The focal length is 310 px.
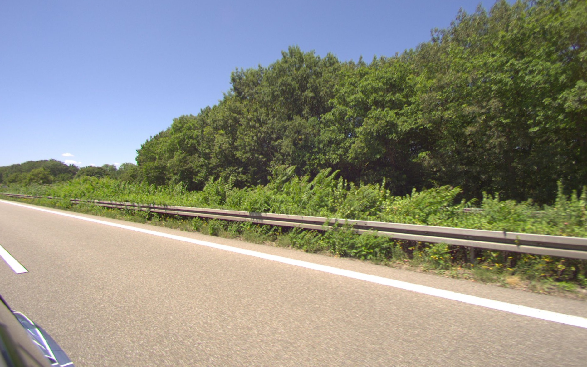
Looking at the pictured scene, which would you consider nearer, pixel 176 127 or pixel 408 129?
pixel 408 129

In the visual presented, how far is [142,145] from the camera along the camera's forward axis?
7818 centimetres

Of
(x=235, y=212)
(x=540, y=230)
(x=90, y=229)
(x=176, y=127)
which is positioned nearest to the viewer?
(x=540, y=230)

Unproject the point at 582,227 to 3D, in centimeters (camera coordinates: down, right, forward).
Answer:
(63, 422, 463)

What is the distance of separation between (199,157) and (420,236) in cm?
6291

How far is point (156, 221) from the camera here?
1293 centimetres

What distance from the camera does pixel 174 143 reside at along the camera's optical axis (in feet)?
202

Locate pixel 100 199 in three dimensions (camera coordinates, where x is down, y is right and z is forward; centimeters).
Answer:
(85, -1081, 1727)

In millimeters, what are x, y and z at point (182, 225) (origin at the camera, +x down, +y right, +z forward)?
(1524, -4092, 11431)

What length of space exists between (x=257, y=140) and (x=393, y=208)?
35408mm

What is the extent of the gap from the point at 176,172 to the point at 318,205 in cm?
5620

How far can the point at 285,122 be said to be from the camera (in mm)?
37259

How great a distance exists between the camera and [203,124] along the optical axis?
2207 inches

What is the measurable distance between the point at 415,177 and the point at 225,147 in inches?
1107

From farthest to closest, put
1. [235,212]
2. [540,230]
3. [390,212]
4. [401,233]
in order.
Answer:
[235,212], [390,212], [401,233], [540,230]

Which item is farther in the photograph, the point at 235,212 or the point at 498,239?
the point at 235,212

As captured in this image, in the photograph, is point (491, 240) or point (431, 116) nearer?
point (491, 240)

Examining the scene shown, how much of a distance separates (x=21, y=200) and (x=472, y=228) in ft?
134

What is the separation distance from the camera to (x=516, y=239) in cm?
502

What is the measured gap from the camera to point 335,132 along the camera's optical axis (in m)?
34.1

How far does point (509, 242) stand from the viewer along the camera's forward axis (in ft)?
16.4

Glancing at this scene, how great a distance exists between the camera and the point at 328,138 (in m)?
32.9

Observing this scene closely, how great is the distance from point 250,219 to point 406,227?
14.8 feet
